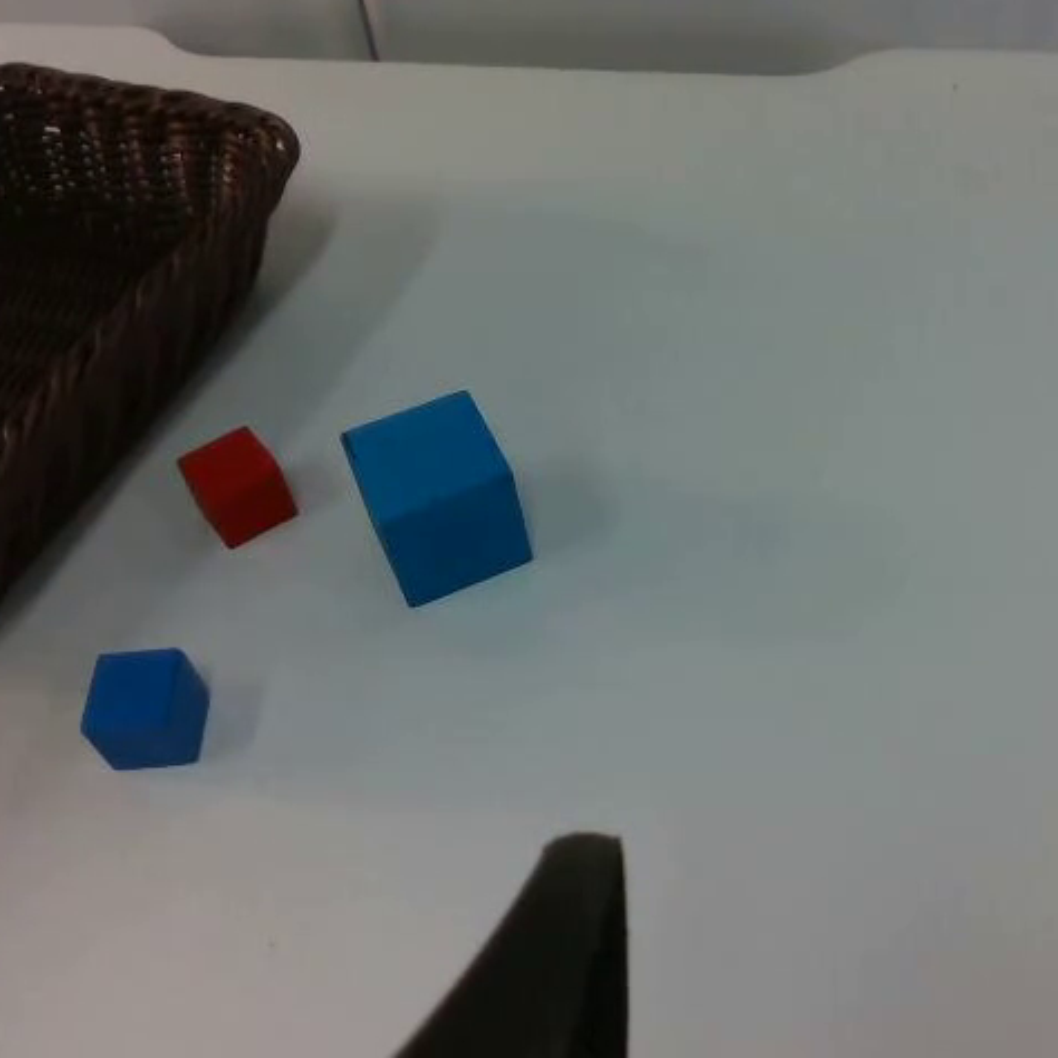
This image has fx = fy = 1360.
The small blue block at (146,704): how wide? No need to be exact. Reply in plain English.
Around 4 centimetres, I'd say.

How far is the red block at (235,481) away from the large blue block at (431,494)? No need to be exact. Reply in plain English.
Somewhere around 9 centimetres.

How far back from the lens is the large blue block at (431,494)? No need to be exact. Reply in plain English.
Roughly 47 centimetres.

